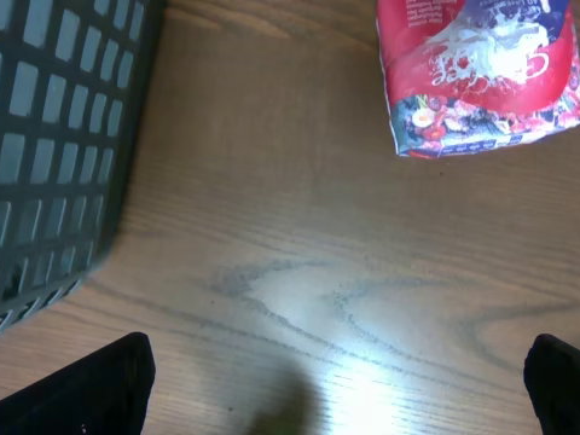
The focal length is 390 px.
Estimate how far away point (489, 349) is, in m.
0.336
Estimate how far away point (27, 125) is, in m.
0.206
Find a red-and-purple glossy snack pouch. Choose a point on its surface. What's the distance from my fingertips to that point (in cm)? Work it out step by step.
Where the fingertips would meet: at (332, 357), depth ≈ 9.5 cm
Red-and-purple glossy snack pouch: at (482, 61), depth ≈ 26.2 cm
Ahead = object depth − fingertip depth = 26.2 − 9.5 = 16.7 cm
Right of the fingertips ≈ 9.9 cm
Down from the fingertips ≈ -13.9 cm
Distance = √(ahead² + right² + down²) = √(16.7² + 9.9² + (-13.9)²) = 23.9 cm
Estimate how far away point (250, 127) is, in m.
0.337
